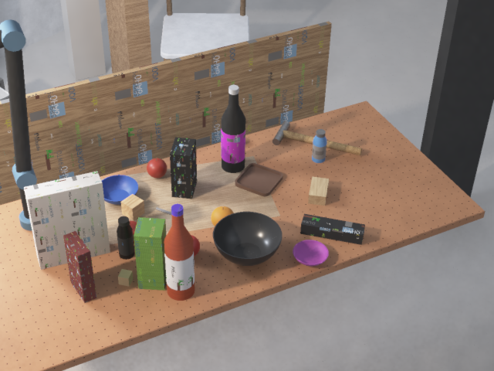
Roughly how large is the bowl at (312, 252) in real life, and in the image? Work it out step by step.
True size ≈ 10.2 cm
Opposite edges: (292, 252), (328, 252)
Size in the image = 328 - 292 = 36 px
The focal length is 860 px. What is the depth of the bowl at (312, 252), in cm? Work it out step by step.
Depth = focal length * true size / size in the image = 860 * 10.2 / 36 = 243.7 cm
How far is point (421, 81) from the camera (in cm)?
488.2
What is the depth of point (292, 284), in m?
2.419
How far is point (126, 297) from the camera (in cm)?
234.6
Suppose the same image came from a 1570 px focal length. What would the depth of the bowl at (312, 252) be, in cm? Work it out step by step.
Depth = focal length * true size / size in the image = 1570 * 10.2 / 36 = 444.8 cm
